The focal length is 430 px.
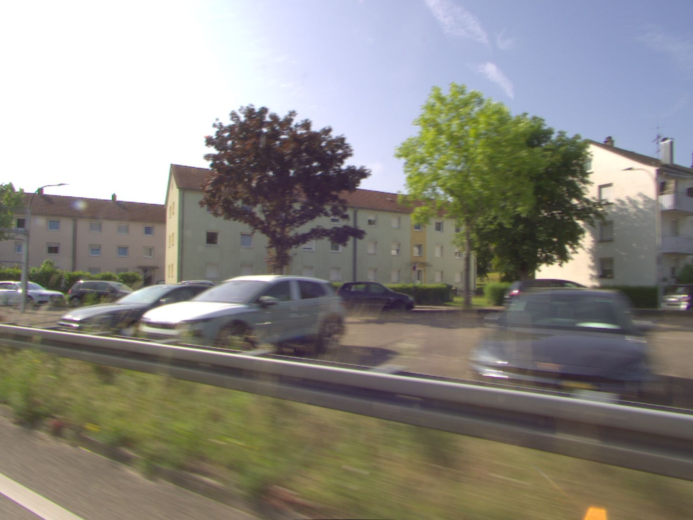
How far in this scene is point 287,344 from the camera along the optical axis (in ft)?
26.2

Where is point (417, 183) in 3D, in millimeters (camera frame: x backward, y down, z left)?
(-18249, -3138, -3007)

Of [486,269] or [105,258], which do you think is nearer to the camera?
[105,258]

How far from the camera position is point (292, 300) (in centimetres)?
838

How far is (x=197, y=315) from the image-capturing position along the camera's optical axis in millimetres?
6679

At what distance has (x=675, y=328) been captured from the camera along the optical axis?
14376 millimetres

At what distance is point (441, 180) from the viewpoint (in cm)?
1831

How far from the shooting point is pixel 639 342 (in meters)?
4.64

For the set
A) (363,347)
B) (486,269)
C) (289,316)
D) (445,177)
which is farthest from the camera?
(486,269)

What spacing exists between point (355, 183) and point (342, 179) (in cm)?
168

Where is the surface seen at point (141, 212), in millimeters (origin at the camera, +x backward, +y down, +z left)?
(-54110, -5820, 26206)

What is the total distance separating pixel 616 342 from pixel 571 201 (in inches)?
1166

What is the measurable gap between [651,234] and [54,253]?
57.2 meters

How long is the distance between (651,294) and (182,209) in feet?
110

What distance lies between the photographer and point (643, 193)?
3031 centimetres

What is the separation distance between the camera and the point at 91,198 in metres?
53.6

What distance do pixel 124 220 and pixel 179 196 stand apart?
22.0 m

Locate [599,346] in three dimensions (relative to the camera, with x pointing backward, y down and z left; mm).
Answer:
(-4194, 817, -2483)

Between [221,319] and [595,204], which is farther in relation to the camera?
[595,204]

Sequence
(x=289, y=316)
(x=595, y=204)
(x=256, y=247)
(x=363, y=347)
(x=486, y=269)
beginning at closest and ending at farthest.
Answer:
(x=289, y=316), (x=363, y=347), (x=595, y=204), (x=256, y=247), (x=486, y=269)

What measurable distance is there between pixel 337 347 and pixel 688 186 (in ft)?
114

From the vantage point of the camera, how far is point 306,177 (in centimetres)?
1789

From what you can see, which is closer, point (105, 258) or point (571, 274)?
point (571, 274)
